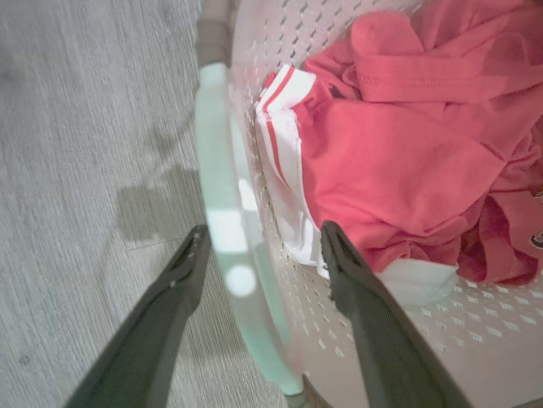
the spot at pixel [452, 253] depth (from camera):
19.7cm
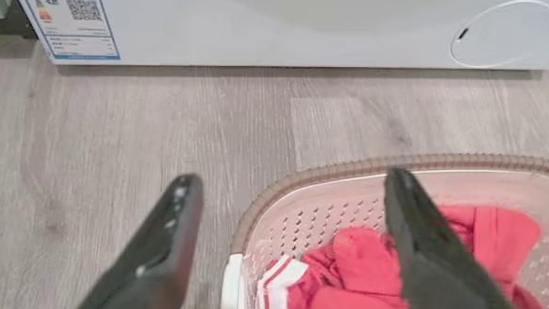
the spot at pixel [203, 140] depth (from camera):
49.6cm
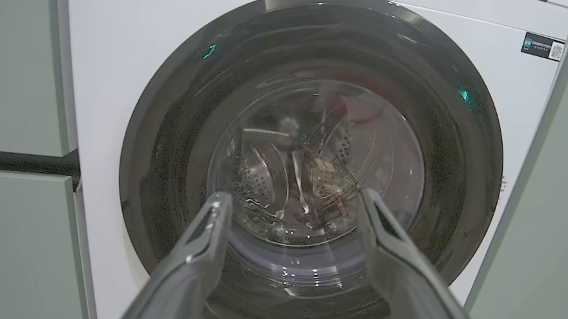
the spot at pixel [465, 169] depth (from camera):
40.0cm
